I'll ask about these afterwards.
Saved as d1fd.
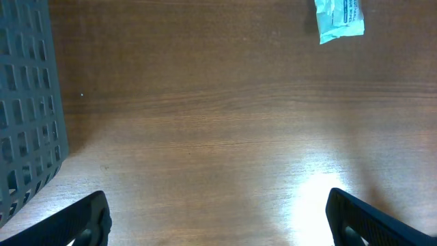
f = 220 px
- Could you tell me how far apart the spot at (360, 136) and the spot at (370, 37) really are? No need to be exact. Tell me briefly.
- ~18 cm
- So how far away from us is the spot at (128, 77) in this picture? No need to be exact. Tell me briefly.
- 36 cm, roughly.
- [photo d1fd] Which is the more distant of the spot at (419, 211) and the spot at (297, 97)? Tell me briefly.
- The spot at (419, 211) is farther.
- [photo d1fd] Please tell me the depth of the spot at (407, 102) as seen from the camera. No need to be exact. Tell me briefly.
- It's roughly 41 cm from the lens.
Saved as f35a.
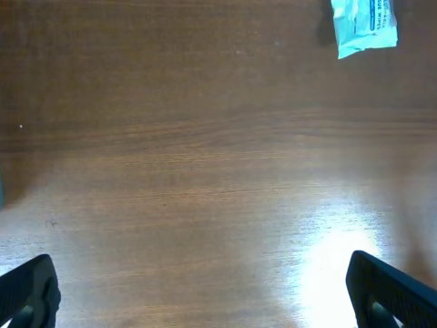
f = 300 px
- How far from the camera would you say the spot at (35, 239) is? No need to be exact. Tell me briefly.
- Its depth is about 37 cm.
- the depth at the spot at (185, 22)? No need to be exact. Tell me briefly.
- Roughly 35 cm.
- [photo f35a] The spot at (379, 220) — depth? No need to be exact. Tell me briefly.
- I'd estimate 44 cm.
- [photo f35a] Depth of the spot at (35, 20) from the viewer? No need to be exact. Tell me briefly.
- 33 cm.
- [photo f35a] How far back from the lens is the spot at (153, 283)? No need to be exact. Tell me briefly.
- It's about 41 cm away.
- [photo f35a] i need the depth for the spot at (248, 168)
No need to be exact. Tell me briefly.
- Looks like 40 cm.
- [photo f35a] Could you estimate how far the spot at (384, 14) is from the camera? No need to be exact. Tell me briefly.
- Approximately 35 cm.
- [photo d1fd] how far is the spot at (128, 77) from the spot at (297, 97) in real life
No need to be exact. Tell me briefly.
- 29 cm or so.
